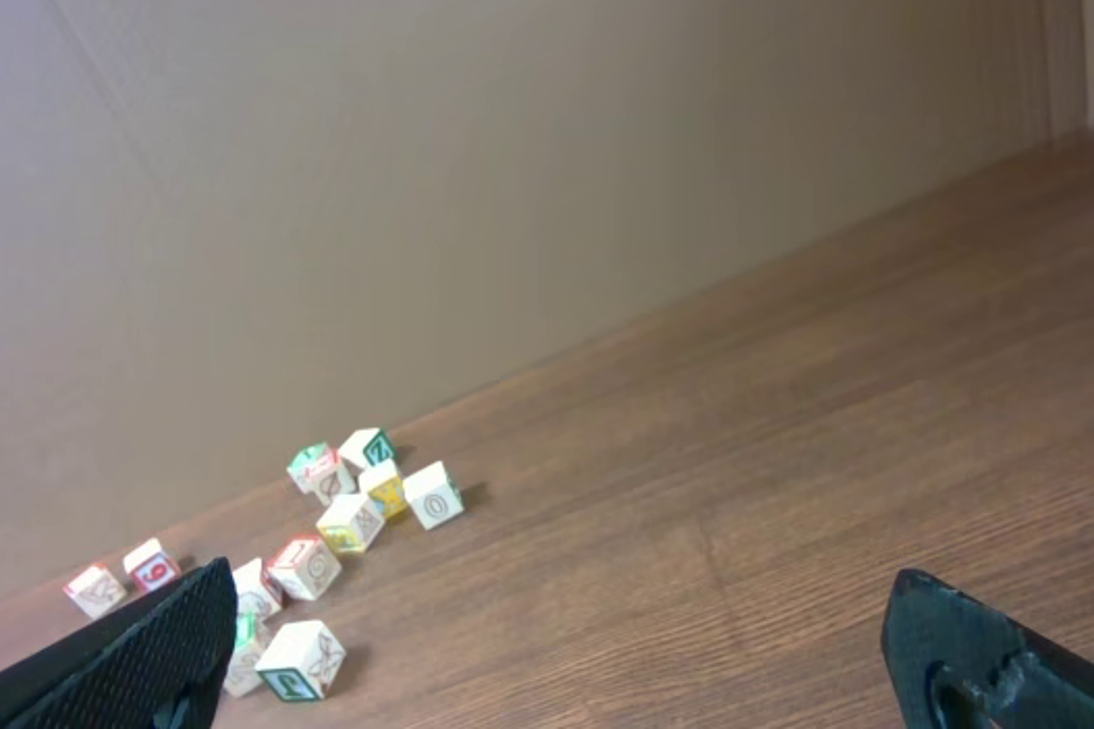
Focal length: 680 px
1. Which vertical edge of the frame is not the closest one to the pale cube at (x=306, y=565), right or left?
Right
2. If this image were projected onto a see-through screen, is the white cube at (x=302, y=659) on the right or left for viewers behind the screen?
Right
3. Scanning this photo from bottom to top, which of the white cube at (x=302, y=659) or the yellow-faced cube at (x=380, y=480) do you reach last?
The yellow-faced cube
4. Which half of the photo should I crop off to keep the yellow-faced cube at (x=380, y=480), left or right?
Right
